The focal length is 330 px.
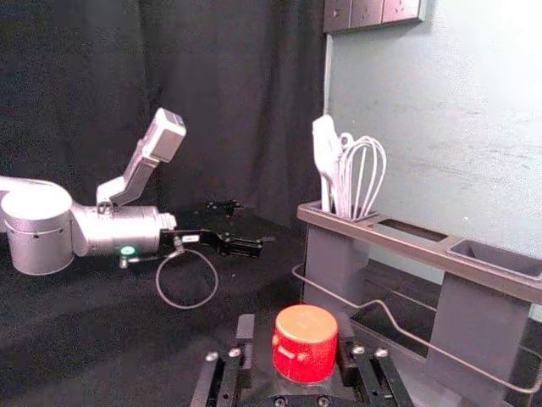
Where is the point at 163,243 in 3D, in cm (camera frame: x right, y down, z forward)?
(-12.7, 4.7, 39.7)

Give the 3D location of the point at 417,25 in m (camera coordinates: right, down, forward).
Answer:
(0.338, -0.413, 0.762)

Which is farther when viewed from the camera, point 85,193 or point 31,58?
point 85,193

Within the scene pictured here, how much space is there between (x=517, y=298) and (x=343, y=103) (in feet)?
2.589

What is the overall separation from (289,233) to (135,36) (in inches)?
21.48

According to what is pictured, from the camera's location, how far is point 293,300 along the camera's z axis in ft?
1.514

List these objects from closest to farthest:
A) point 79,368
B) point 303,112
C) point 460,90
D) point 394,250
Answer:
1. point 394,250
2. point 79,368
3. point 460,90
4. point 303,112

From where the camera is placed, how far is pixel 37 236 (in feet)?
1.058

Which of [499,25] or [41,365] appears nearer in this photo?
[41,365]

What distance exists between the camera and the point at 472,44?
0.693m

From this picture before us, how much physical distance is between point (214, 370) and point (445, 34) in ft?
2.776

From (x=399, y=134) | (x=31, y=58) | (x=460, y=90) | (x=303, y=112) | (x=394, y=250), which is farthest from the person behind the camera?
(x=303, y=112)

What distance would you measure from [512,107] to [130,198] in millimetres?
730

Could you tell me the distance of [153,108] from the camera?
0.795 metres

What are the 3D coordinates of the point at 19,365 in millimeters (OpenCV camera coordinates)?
(-259, 166, 341)

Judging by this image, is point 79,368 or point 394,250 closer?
point 394,250

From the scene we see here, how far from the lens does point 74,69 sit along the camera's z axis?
68.7 centimetres

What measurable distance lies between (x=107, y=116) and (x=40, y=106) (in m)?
0.127

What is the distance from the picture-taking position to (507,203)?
2.298ft

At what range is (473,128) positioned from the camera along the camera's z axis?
719 mm

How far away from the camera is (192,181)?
894 millimetres

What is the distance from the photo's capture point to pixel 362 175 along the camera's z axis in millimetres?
942

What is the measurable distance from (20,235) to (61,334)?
13.7 cm
